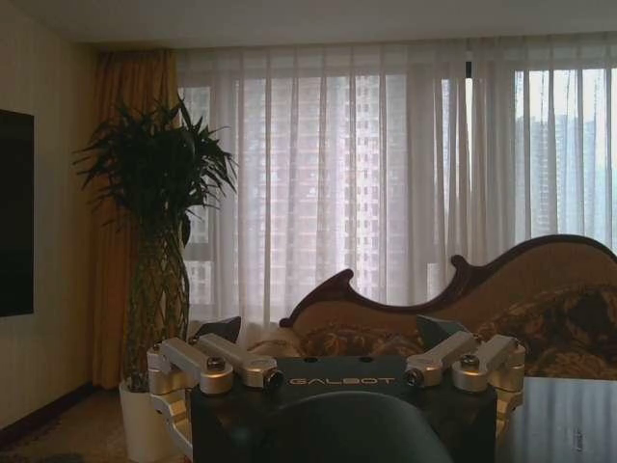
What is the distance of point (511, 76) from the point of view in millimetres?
2478

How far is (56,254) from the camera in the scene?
7.314ft

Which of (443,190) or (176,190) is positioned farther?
(443,190)

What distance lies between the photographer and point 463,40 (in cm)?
248.7

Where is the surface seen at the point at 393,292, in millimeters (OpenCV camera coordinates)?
(554, 372, 2502)

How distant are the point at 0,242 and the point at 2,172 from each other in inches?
12.43

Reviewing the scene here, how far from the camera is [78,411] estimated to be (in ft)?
7.489

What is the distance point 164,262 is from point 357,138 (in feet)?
4.784

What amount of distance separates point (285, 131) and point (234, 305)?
123.0 cm

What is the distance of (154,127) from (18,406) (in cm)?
165.2

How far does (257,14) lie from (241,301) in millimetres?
1739

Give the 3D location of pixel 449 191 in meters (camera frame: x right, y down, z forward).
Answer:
(0.920, -0.295, 2.488)

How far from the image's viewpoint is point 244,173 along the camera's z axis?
259.4cm

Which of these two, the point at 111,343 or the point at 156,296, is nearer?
the point at 156,296

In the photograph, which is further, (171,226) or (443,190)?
(443,190)

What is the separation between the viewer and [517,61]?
8.125 ft

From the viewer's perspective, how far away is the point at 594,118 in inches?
95.66

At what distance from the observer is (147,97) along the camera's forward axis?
2.495 metres

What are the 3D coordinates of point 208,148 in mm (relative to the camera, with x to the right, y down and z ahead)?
(-526, -460, 1974)

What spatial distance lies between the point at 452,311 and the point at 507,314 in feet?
0.872

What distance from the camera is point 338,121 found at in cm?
254.2
